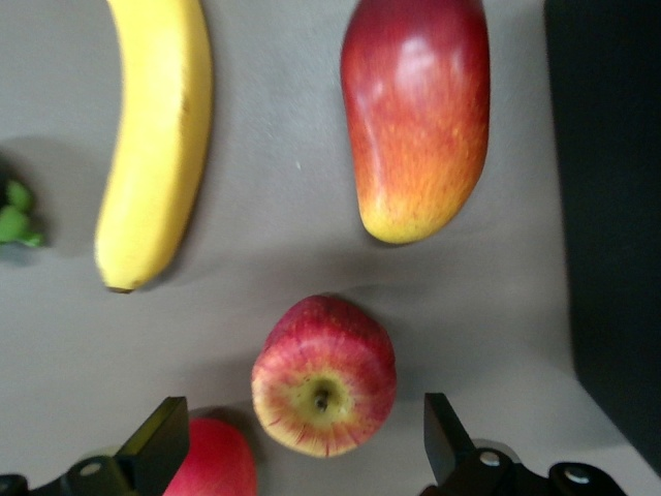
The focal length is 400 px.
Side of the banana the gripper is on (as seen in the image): right
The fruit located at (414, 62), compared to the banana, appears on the right side in the image.
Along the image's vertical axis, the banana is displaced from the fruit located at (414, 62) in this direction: down.
